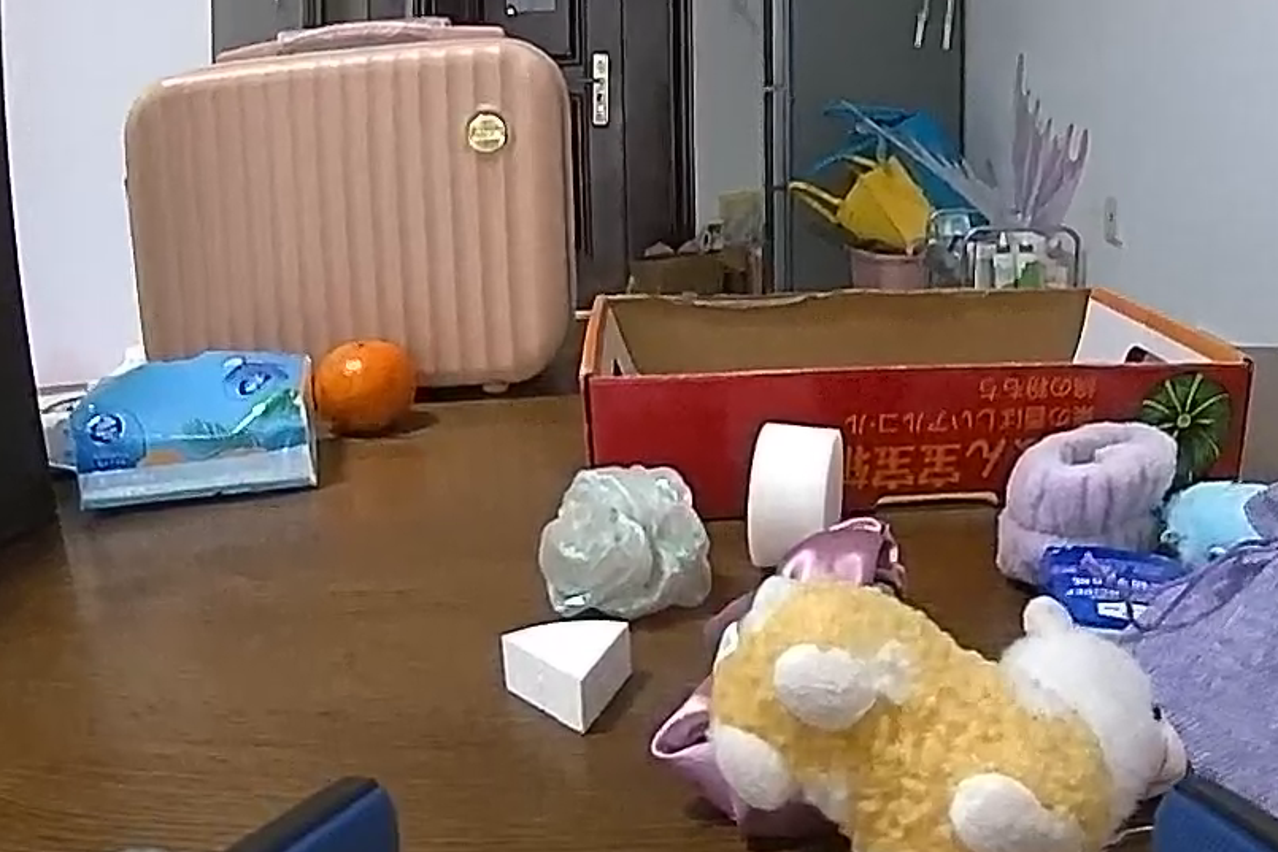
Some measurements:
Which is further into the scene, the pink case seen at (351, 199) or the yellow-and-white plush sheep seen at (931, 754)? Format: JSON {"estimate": "pink case"}
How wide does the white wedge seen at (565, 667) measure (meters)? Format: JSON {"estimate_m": 0.042}
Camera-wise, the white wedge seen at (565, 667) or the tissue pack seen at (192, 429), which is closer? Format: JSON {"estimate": "white wedge"}
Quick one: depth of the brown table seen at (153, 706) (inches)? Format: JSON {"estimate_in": 14.7}
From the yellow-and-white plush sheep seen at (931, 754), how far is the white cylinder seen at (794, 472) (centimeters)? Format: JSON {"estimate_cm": 21.7}
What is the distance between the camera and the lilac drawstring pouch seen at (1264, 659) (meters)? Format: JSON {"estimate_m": 0.328}
